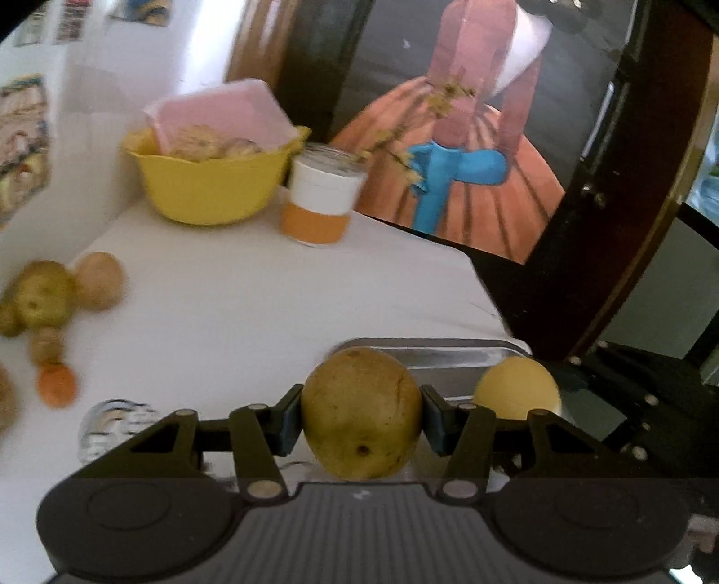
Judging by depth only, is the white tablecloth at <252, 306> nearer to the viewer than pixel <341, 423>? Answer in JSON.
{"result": false}
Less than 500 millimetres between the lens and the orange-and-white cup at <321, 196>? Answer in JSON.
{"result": true}
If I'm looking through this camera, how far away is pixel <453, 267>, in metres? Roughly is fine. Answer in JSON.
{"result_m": 0.46}
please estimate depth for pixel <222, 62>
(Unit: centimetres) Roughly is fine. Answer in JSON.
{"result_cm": 34}
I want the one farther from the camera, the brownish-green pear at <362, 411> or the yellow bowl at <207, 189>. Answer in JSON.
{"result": "yellow bowl"}
